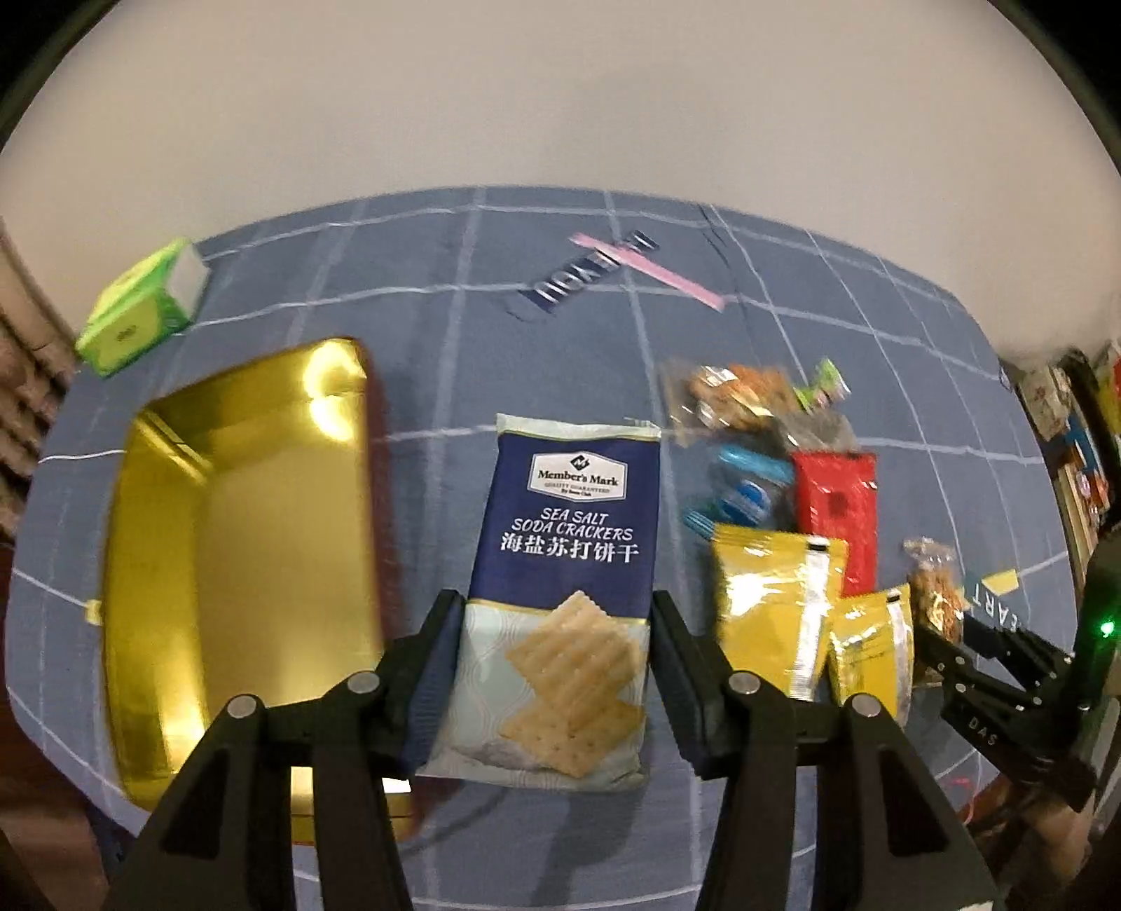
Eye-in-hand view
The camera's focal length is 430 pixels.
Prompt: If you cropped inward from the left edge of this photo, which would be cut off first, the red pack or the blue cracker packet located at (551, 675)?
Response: the blue cracker packet

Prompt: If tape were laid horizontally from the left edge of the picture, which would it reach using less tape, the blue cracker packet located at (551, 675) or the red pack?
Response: the blue cracker packet

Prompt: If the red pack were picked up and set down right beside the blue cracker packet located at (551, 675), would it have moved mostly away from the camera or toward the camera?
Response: toward the camera

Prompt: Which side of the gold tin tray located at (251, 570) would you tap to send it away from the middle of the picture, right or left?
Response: right

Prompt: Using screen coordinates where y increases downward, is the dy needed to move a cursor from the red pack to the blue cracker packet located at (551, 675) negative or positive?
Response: positive

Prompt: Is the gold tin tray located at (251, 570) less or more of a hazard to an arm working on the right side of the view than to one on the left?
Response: less

